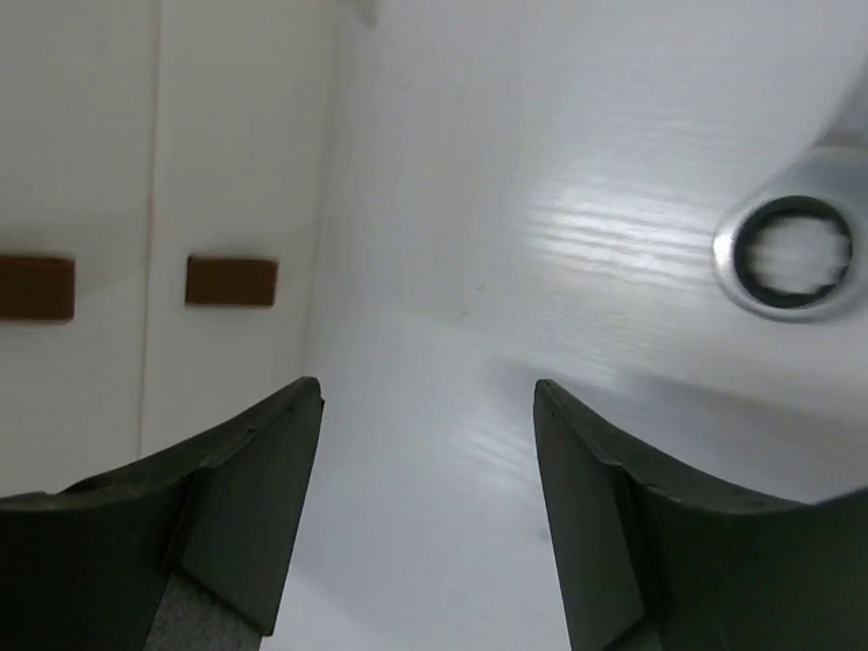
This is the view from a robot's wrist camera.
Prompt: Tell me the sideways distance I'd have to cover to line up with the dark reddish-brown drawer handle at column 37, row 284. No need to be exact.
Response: 122mm to the left.

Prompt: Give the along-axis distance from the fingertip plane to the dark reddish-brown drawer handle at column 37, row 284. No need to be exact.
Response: Approx. 32mm.

